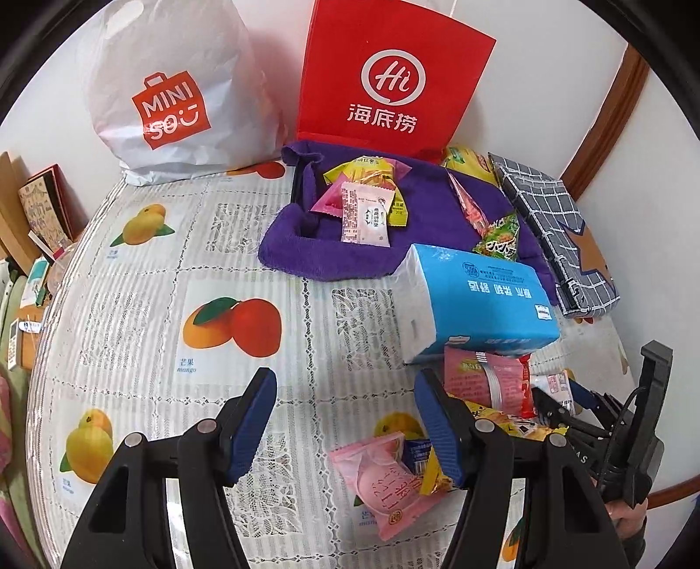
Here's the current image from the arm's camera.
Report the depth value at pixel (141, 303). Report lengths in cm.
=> 19.2 cm.
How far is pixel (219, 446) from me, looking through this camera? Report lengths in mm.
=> 67 mm.
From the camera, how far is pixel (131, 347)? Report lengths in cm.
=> 17.1 cm.
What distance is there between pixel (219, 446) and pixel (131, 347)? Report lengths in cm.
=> 17.4 cm.
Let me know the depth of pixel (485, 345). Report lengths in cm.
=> 18.7 cm.
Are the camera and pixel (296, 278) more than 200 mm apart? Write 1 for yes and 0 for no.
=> 1
